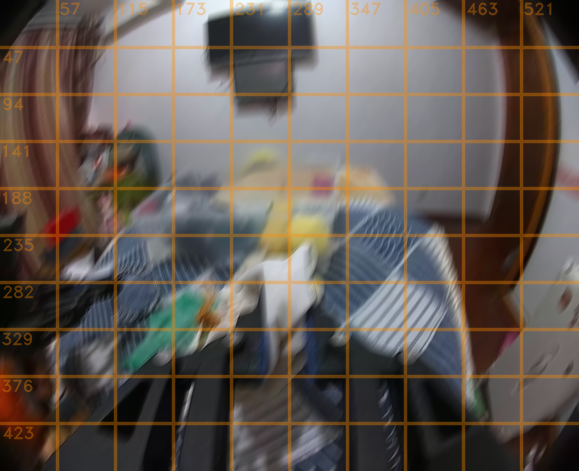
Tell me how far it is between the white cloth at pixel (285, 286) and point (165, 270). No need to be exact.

22 centimetres

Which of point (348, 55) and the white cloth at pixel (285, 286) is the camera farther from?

Point (348, 55)

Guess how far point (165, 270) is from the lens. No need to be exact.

26 centimetres

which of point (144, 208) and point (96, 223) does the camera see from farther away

Point (96, 223)

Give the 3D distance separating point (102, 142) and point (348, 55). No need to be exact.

203 centimetres

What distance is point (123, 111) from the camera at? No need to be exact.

133 centimetres

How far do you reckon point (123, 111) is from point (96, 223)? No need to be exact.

98 centimetres

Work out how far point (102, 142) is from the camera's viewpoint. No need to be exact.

130 centimetres

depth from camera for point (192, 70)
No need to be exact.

118 centimetres

